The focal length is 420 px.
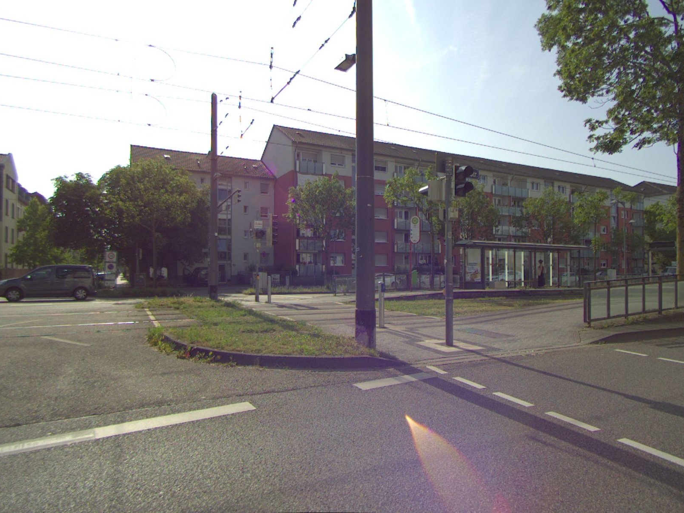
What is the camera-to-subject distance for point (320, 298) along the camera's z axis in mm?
17689

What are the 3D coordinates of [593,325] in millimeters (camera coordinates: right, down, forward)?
(5495, 1451, 9404)

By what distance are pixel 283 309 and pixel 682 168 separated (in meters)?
12.5

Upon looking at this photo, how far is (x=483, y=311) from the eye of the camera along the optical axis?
1197 cm

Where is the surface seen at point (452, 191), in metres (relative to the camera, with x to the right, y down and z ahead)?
(1.91, -1.09, 7.42)

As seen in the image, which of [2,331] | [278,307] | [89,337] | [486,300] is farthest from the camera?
[486,300]

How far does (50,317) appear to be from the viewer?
11445 mm

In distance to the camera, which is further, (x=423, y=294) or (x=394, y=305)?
(x=423, y=294)

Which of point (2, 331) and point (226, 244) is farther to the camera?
point (226, 244)

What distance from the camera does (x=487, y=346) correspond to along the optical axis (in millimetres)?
7689

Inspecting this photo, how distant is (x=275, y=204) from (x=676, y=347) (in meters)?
42.3

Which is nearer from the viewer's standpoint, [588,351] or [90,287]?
[588,351]

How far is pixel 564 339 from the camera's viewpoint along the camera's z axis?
327 inches

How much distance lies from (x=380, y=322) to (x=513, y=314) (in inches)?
155

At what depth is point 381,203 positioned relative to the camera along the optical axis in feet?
162

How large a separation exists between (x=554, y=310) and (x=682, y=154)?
616 centimetres

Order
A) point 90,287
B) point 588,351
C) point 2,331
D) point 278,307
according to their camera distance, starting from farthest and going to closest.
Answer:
1. point 90,287
2. point 278,307
3. point 2,331
4. point 588,351

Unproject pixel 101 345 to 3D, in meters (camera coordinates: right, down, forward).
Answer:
(-4.41, 1.56, 7.52)

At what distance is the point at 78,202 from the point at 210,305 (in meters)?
24.9

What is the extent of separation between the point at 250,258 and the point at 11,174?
1548 inches

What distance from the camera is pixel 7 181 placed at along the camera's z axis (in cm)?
5566

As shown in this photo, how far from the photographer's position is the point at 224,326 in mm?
9333

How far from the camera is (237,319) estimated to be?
1042 cm
